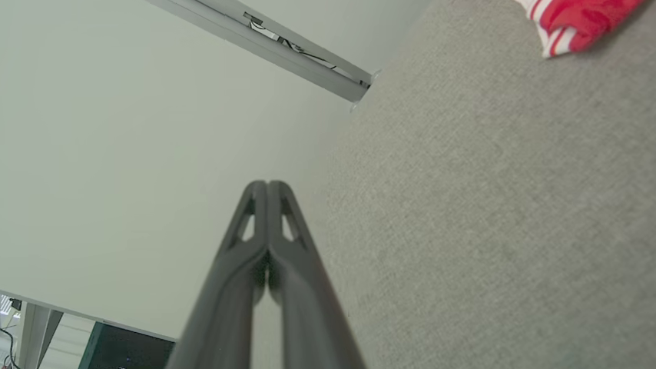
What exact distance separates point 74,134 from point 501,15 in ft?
2.567

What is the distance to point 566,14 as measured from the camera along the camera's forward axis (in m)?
0.202

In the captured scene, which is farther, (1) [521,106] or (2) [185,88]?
(2) [185,88]

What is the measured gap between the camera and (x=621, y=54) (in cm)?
18.5

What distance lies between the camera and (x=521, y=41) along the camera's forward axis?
9.56 inches

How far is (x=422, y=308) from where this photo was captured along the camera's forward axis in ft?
0.752

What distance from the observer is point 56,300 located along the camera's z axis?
104.7 centimetres

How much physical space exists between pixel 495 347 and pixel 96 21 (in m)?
0.716

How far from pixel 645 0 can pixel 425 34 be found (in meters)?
0.196

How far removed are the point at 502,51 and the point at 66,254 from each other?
3.578 feet

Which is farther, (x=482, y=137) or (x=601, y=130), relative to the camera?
(x=482, y=137)

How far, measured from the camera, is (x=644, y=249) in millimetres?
154

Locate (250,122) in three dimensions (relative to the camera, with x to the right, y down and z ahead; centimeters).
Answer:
(-15.5, -12.6, 74.6)

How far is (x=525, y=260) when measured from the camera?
0.190 metres

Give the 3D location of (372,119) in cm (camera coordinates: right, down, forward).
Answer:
(4.3, -6.5, 38.2)

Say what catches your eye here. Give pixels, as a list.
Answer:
- dark box (128, 360)

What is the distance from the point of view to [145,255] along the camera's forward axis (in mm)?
962

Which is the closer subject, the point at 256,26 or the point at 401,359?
the point at 401,359
